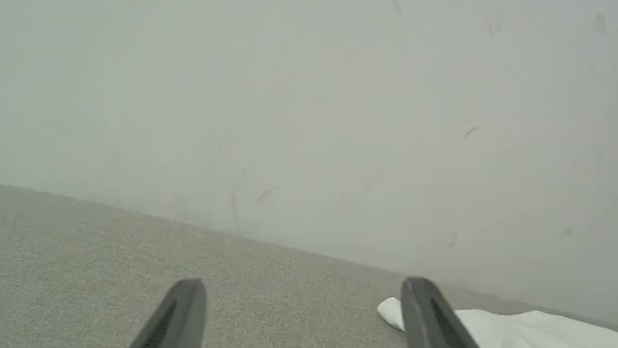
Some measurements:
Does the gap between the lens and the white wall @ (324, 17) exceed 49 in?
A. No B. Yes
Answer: A. No
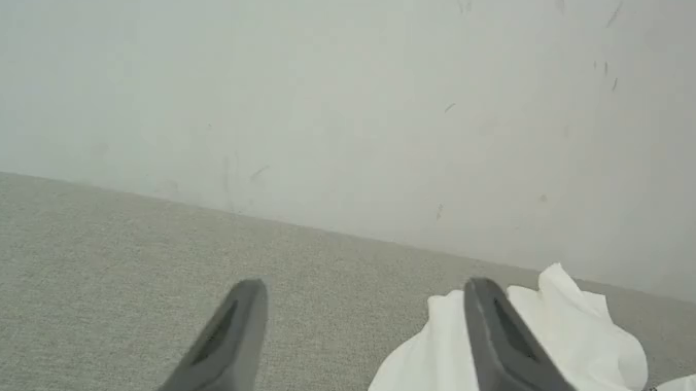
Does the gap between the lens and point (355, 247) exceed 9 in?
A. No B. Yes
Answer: B. Yes
